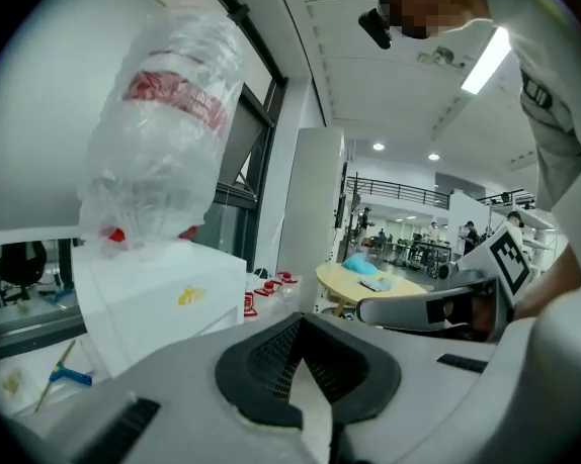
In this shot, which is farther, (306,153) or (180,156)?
(306,153)

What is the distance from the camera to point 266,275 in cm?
138.2

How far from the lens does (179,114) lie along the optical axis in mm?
164

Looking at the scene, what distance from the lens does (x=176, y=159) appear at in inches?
7.30

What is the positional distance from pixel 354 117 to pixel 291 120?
1453 millimetres

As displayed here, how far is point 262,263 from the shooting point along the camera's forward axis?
1.414 metres

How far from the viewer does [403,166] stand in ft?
15.359

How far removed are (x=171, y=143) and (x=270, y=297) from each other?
92.3 cm

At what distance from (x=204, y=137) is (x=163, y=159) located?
0.270 feet

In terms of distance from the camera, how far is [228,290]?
11.13 inches

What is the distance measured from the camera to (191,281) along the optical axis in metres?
0.198

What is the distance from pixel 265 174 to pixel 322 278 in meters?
1.128

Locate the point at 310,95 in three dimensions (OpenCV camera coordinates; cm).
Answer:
(20.5, -156.0, 140.9)

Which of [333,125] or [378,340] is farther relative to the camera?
[333,125]

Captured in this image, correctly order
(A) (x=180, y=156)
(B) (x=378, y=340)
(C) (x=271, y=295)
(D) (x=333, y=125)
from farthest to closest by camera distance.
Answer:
(D) (x=333, y=125), (C) (x=271, y=295), (A) (x=180, y=156), (B) (x=378, y=340)

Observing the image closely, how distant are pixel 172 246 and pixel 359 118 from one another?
113.58 inches

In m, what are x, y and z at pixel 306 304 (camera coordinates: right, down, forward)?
(0.139, 0.667, 1.307)

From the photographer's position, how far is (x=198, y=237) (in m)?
1.276

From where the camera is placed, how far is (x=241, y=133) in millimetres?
1151

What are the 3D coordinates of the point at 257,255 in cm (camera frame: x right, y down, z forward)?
(-31.4, 22.0, 143.2)

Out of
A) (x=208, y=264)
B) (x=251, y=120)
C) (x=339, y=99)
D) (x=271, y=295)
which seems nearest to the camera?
(x=208, y=264)

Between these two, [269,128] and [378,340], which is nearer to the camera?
[378,340]

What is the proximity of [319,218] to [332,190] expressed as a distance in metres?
0.259
